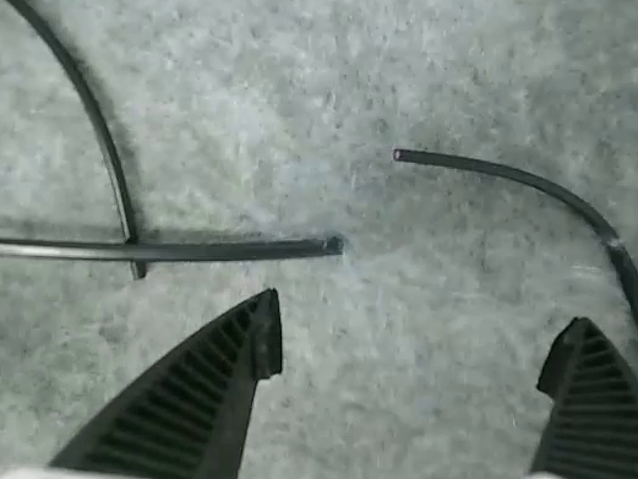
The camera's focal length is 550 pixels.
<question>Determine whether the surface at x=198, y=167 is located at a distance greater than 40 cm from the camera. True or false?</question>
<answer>false</answer>
